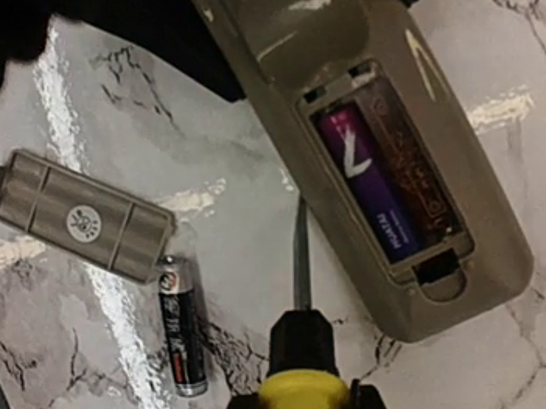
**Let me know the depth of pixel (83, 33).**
15.4 cm, roughly.

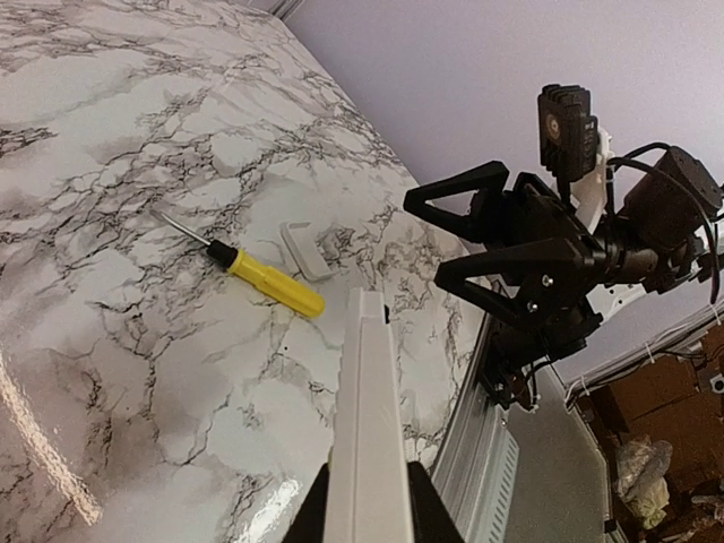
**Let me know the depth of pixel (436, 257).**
54.7 cm, roughly.

